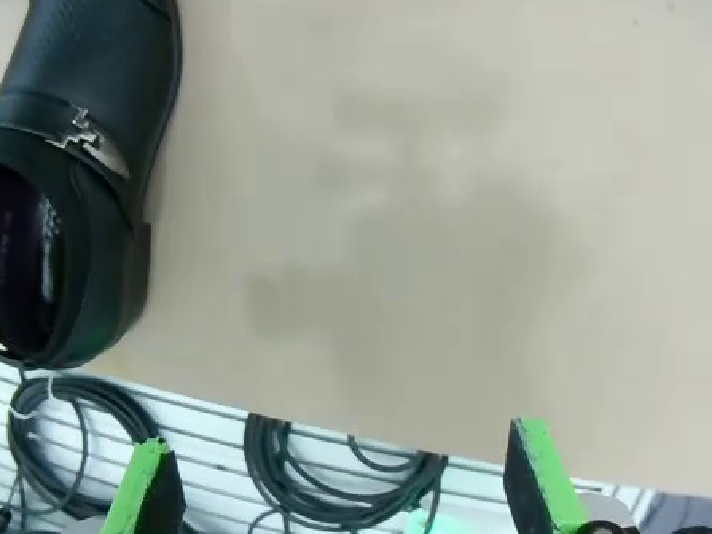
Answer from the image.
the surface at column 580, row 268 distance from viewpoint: 30.9 centimeters
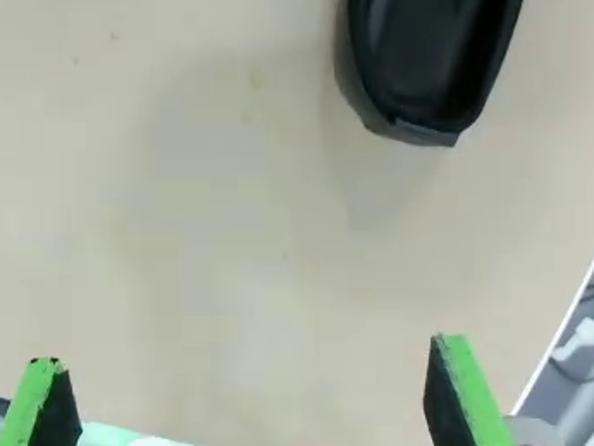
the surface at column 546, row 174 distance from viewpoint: 33.3 centimeters
